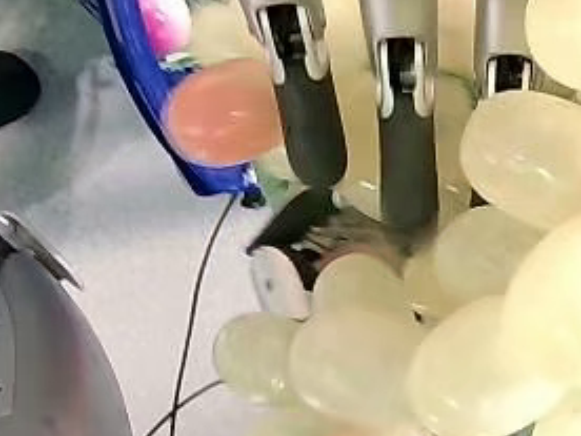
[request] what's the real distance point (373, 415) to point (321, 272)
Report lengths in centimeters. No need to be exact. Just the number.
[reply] 4
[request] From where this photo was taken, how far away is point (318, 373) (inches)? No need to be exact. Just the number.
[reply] 5
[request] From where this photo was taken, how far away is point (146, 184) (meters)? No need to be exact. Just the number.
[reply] 0.89
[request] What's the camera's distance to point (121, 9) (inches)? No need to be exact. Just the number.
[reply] 18
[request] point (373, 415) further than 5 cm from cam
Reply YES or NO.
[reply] YES.
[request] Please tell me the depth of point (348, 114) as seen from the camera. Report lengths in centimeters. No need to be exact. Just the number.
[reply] 14
